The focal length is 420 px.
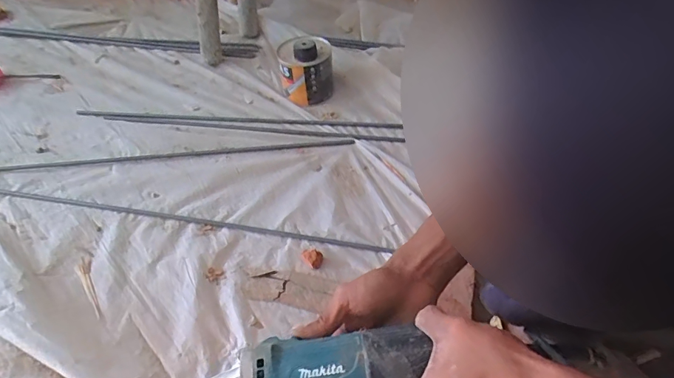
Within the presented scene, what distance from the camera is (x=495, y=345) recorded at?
284 millimetres

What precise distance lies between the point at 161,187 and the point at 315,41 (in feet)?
1.20

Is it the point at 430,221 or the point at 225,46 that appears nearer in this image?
the point at 430,221

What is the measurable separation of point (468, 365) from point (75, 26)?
1198mm

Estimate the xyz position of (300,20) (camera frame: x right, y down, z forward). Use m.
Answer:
(-0.087, -0.400, 1.005)

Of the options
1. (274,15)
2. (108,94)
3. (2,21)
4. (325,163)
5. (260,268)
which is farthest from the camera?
(2,21)

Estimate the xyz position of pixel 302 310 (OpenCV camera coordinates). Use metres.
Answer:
(-0.043, 0.152, 0.531)

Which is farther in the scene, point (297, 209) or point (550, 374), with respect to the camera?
point (297, 209)

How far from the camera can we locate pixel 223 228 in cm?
61.7

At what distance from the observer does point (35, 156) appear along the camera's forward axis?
74.8 cm

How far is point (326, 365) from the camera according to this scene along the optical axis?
31.6 centimetres

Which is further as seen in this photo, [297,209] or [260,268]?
[297,209]

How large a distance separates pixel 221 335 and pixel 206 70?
588mm

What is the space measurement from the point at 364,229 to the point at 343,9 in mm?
656

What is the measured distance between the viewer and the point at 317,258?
564 millimetres

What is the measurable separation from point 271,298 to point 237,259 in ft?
0.27

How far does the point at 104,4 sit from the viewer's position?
1.17 m

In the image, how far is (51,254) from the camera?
0.60 m

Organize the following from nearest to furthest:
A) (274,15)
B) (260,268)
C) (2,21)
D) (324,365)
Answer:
(324,365), (260,268), (274,15), (2,21)

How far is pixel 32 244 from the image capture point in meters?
0.63

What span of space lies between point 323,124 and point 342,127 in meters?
0.04

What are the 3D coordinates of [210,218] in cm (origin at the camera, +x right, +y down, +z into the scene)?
(-18.9, 4.5, 63.7)

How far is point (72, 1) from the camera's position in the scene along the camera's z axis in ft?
4.02
